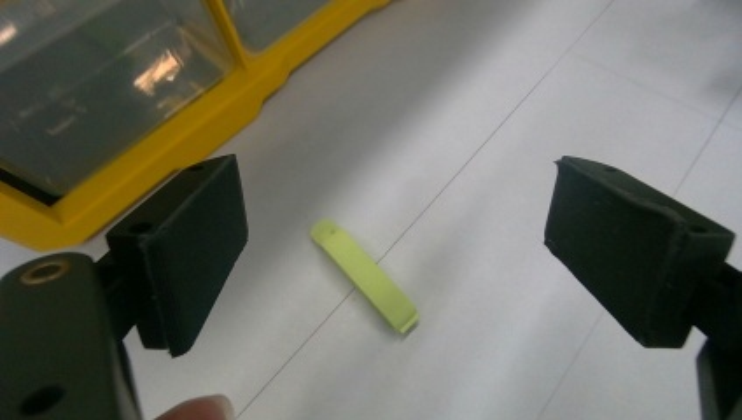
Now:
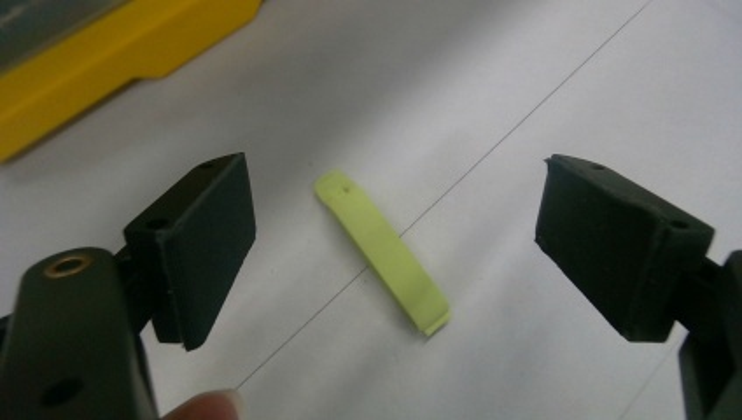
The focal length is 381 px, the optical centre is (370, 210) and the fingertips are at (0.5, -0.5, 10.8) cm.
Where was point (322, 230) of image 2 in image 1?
[318, 263]
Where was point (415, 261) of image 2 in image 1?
[388, 278]
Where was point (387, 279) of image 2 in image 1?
[367, 293]
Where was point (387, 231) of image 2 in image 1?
[365, 258]
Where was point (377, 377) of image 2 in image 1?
[367, 370]
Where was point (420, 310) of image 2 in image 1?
[395, 314]
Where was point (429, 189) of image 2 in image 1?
[397, 226]
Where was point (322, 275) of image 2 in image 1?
[321, 298]
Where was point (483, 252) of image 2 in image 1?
[443, 268]
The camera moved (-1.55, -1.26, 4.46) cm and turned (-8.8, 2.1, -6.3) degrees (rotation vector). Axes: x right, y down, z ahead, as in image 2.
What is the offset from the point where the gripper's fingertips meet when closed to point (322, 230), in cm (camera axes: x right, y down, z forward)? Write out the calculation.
Match in image 1: (318, 263)
Lens distortion: small
With the camera's turn undone = (318, 263) rotated by (8.8, -2.1, 6.3) degrees = (302, 198)
Shift in y = 198 - 230 = -32 px
Pixels from centre = 198 - 210 = -12 px
Depth = (focal length * move down - pixels from centre * move ahead) / shift = (381 * (-1.26) - (-12) * 4.46) / (-32) = (-480.06 - (-53.52)) / (-32) = -426.54 / (-32) = 13.3 cm
Right of the camera = (x - centre x) * depth / focal length = (322 - 370) * 13.3 / 381 = -1.7 cm
Down from the camera = (y - centre y) * depth / focal length = (230 - 210) * 13.3 / 381 = 0.7 cm
From the fingertips = (right, down, depth) - fingertips = (-1.7, 0.7, 13.3) - (0.5, -0.5, 10.8) = (-2.2, 1.2, 2.5) cm
Between the fingers? no
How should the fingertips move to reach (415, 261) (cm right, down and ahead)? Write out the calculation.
Match in image 1: (388, 278)
Lens distortion: small
With the camera's turn undone = (388, 278) rotated by (8.8, -2.1, 6.3) degrees = (370, 220)
Shift in x = 370 - 415 = -45 px
Pixels from centre = 370 - 370 = 0 px
Depth = (focal length * move right - pixels from centre * move ahead) / shift = (381 * (-1.55) - 0 * 4.46) / (-45) = (-590.55 - 0) / (-45) = -590.55 / (-45) = 13.1 cm
Right of the camera = (x - centre x) * depth / focal length = (415 - 370) * 13.1 / 381 = 1.5 cm
Down from the camera = (y - centre y) * depth / focal length = (261 - 210) * 13.1 / 381 = 1.8 cm
From the fingertips = (right, down, depth) - fingertips = (1.5, 1.8, 13.1) - (0.5, -0.5, 10.8) = (1.0, 2.3, 2.3) cm
Between the fingers? no
